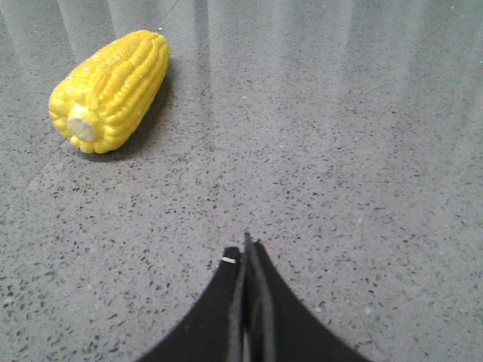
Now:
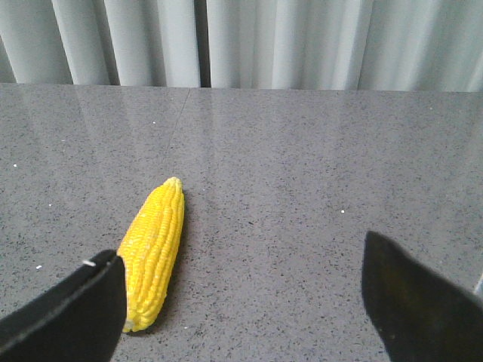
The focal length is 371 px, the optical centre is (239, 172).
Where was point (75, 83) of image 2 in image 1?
out of view
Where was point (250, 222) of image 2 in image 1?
[249, 80]
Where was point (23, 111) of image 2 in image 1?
out of view
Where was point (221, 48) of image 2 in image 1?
out of view
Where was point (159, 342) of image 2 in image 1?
[130, 166]
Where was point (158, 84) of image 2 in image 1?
out of view
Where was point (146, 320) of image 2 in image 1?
[112, 130]
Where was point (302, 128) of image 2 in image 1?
[308, 19]
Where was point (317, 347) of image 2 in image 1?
[333, 171]
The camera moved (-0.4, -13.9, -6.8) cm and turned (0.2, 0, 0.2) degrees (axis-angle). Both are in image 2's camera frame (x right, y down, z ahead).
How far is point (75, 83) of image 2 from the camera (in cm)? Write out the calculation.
Same point in image 1: out of view, so can't triangulate
Depth: about 71.3 cm
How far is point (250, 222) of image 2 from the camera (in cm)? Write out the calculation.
Same point in image 1: (249, 80)
Lens distortion: small
Corrected for the turn = (249, 80) rotated by (-0.2, 0, -0.2) degrees = (249, 81)
Parallax in y = 81 - 222 = -141 px
Pixels from centre = 81 - 172 = -91 px
Depth = (focal length * move down - pixels from centre * move ahead) / parallax = (371 * (-13.9) - (-91) * (-6.8)) / (-141) = (-5156.9 - 618.8) / (-141) = -5775.7 / (-141) = 41.0 cm
